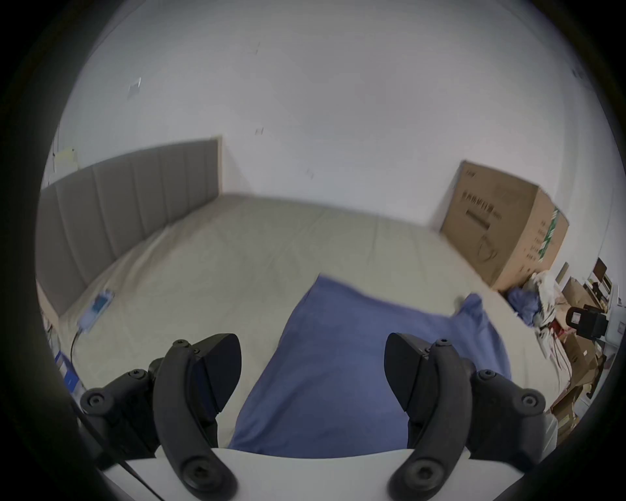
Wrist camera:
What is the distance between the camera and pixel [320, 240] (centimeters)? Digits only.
69

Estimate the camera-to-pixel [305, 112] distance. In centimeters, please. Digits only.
83

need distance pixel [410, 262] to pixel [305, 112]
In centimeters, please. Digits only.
93

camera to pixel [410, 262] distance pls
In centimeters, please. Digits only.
64

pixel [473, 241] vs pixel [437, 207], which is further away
pixel [437, 207]

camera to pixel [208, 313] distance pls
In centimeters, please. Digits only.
35

